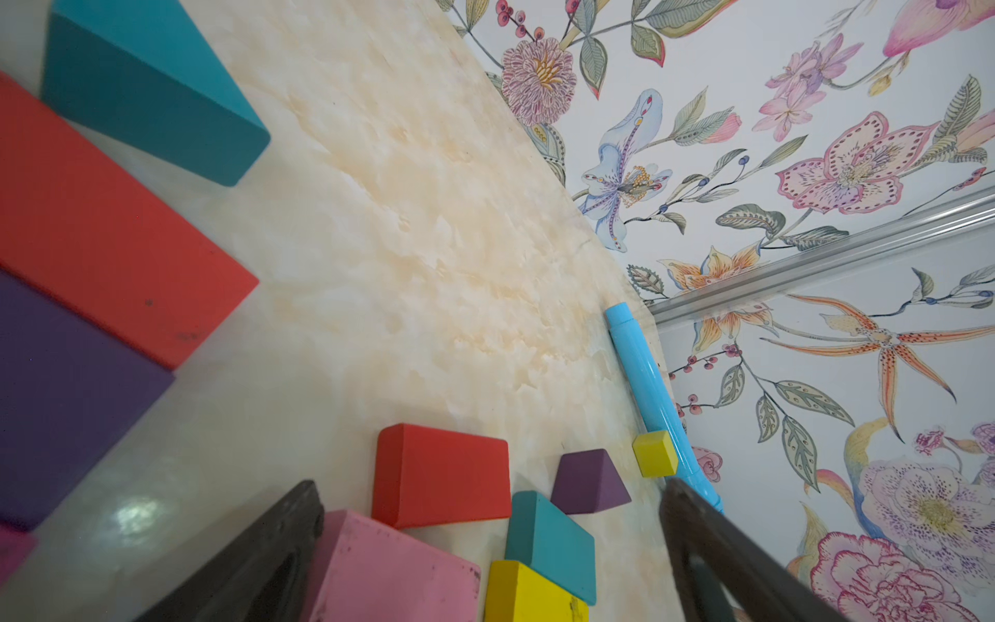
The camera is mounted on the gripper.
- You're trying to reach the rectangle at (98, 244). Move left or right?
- left
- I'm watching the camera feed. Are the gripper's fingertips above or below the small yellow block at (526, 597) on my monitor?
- above
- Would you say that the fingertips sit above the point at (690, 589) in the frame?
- yes
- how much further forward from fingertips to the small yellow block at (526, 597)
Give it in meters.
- 0.012 m
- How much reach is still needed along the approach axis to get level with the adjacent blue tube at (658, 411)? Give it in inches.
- 8.2 in
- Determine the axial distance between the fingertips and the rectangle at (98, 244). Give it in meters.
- 0.009 m
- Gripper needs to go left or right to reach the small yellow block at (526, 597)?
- right
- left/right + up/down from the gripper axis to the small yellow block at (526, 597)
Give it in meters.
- 0.013 m to the right / 0.072 m down
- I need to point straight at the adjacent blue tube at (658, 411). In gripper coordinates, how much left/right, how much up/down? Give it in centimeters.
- 16.9 cm to the right / 16.5 cm down
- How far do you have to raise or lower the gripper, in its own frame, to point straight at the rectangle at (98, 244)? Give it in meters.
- 0.065 m up
